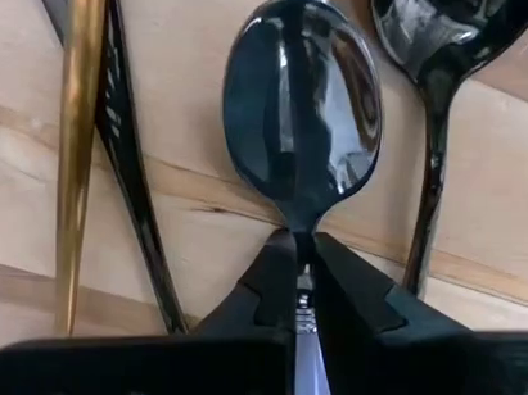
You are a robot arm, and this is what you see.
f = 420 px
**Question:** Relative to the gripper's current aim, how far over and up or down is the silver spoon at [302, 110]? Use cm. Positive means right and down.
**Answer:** (-0.4, -3.7)

